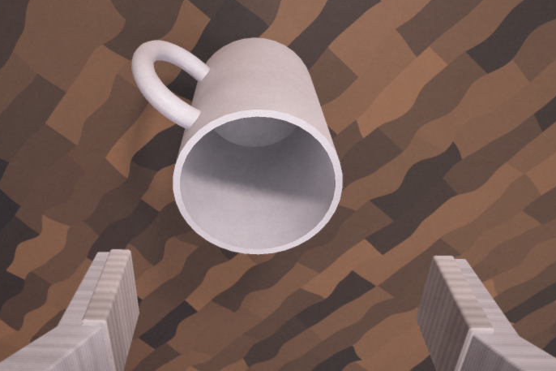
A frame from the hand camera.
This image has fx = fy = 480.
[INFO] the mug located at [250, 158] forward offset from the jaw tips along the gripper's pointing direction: 155 mm
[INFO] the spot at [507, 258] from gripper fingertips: 292 mm
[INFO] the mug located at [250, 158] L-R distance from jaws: 9 mm left
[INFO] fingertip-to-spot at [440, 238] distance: 250 mm
